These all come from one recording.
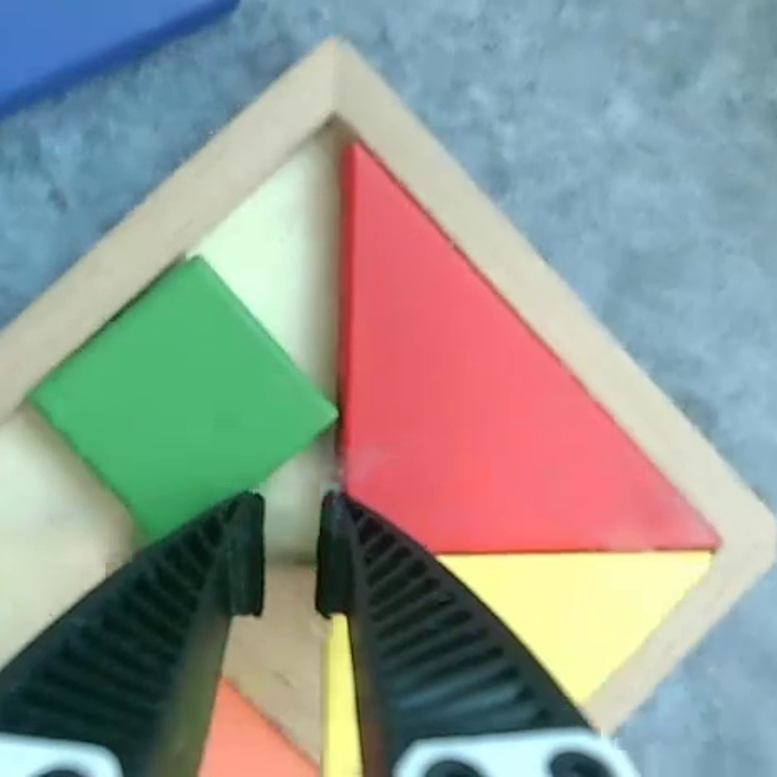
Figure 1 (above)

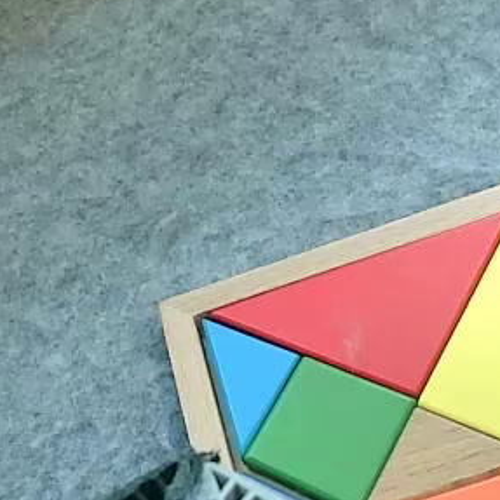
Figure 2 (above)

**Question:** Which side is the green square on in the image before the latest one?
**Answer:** Left

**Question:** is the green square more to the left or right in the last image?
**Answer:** Right

